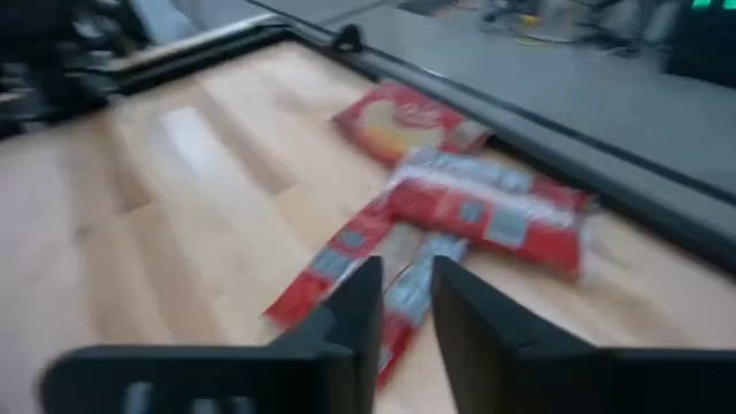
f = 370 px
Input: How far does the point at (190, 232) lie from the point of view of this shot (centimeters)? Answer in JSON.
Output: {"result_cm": 35.1}
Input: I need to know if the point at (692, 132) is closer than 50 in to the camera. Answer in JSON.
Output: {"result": false}
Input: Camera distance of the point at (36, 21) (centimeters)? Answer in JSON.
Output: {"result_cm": 50.6}
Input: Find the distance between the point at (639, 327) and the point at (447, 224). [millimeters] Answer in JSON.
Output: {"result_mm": 150}
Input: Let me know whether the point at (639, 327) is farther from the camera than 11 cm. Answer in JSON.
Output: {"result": true}
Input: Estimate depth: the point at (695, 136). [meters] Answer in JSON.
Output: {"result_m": 1.712}
